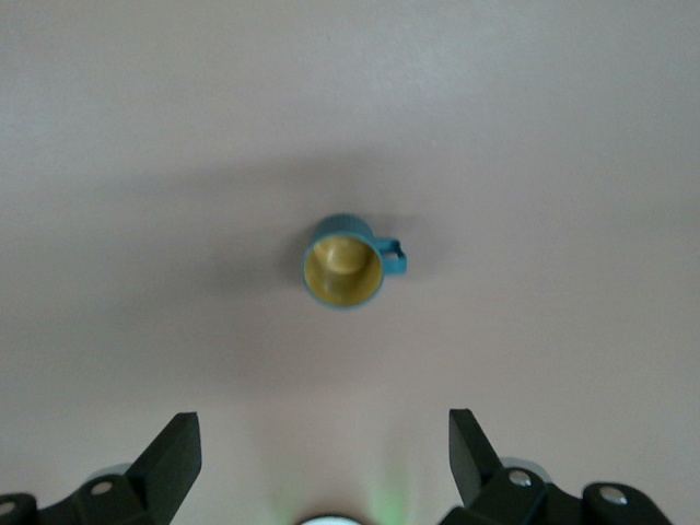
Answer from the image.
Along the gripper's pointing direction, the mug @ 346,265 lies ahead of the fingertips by 35.1 cm.
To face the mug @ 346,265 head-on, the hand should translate 0.6 cm to the right and 1.8 cm up.
